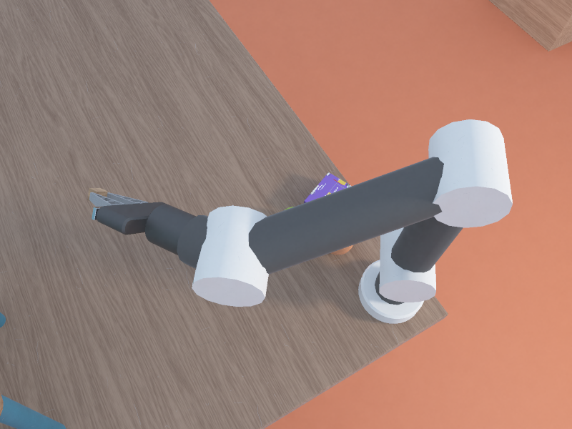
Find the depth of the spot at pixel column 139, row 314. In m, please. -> roughly 0.943 m
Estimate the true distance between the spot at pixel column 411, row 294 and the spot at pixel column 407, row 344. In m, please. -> roughly 0.976 m
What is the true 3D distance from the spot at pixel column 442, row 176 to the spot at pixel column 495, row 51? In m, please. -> roughly 2.265 m
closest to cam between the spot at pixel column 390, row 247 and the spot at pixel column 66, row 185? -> the spot at pixel column 390, row 247
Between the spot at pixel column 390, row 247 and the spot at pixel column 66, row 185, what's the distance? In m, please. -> roughly 0.692 m
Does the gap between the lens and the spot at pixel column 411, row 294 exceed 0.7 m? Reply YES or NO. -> YES
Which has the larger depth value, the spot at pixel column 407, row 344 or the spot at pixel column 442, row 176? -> the spot at pixel column 407, row 344
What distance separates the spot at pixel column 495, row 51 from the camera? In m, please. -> roughly 2.555 m
